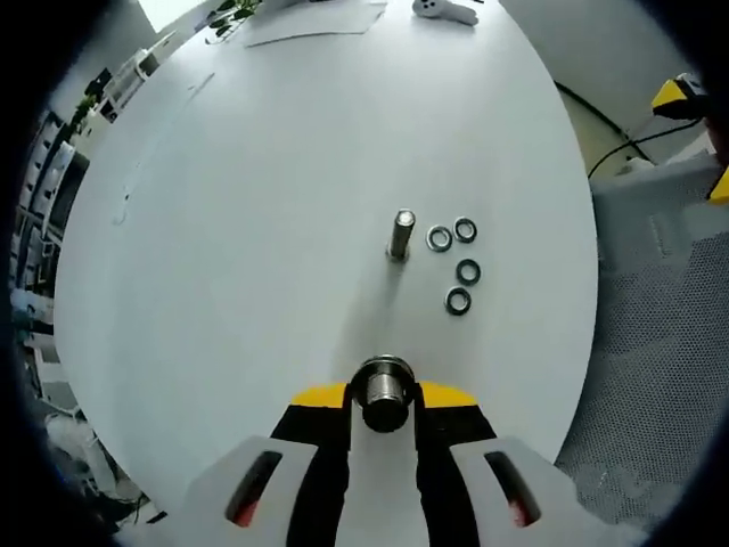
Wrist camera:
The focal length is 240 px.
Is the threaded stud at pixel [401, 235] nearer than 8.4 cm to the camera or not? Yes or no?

No

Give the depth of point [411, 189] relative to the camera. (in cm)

18.2 cm

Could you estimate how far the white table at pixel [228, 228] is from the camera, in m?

0.178 m

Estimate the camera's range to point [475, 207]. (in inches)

7.1 in

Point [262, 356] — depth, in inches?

6.3 in

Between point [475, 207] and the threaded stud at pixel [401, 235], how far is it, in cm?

9.3 cm

